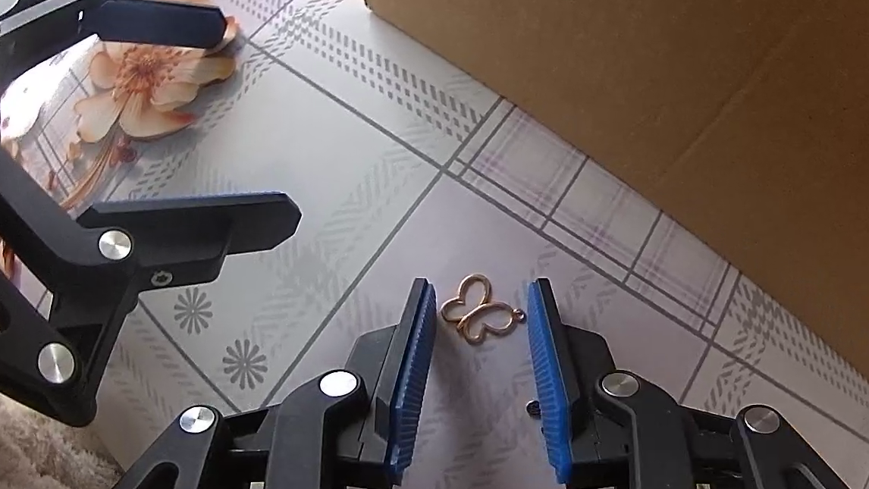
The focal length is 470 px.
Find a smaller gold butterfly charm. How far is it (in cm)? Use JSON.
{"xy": [485, 304], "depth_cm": 13.8}
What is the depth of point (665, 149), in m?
0.120
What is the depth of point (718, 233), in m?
0.132
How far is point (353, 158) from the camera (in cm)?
15.4
